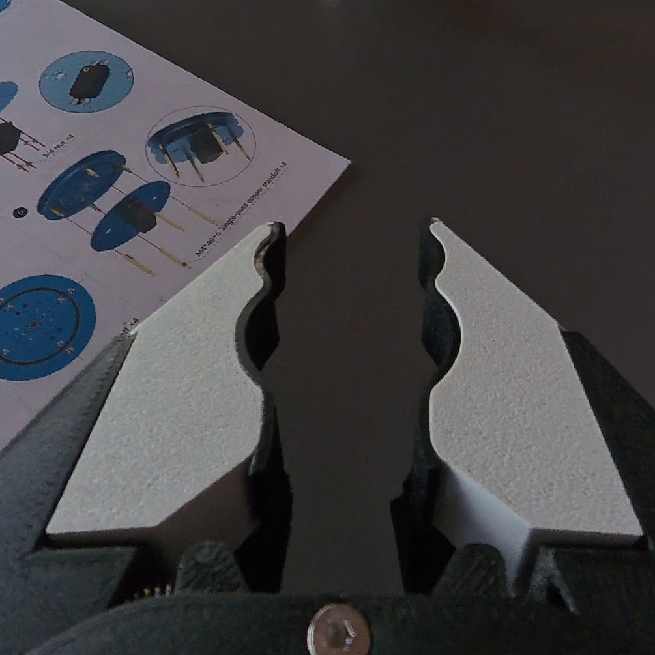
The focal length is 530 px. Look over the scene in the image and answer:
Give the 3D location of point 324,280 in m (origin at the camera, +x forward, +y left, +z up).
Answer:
(0.204, 0.000, 0.020)

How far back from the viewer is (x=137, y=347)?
0.308ft

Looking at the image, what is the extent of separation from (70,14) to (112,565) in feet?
0.921

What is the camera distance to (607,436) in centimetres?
7.4

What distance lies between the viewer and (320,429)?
0.596 ft

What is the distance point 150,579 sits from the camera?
69 mm

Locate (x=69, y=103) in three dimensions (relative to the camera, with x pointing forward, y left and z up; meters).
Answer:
(0.229, 0.113, 0.101)

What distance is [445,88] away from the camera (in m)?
0.249

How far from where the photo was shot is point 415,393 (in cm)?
18.8

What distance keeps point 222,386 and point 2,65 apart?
237mm

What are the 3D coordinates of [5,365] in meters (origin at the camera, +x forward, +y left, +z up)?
(0.183, 0.106, -0.011)

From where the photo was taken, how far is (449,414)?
0.079m

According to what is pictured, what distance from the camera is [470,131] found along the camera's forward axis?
0.781 ft

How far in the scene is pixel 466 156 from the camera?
0.761 feet
